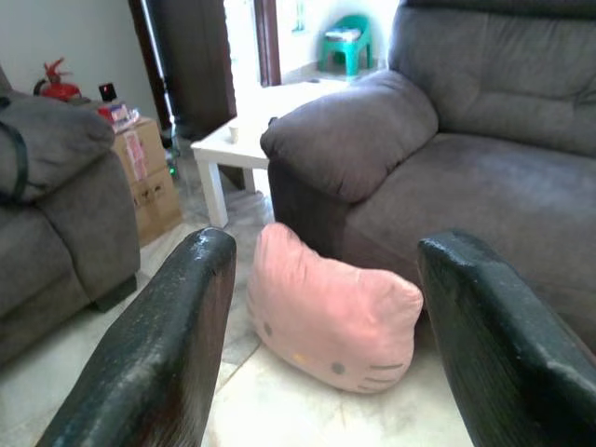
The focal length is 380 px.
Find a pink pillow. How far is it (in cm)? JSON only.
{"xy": [331, 311], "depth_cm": 76.0}
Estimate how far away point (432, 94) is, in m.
1.03
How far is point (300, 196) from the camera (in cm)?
82.7
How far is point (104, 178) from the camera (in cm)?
92.1
